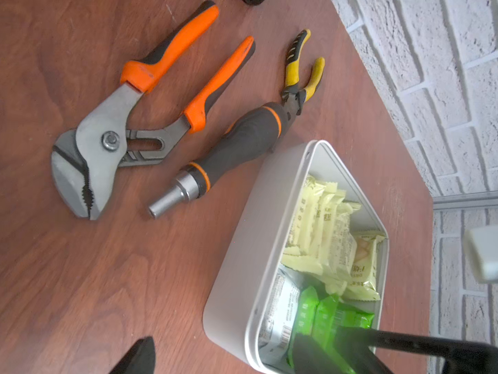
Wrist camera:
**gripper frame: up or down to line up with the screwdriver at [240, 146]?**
Up

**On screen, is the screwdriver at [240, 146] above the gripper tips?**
Yes

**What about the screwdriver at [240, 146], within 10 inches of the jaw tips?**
Yes

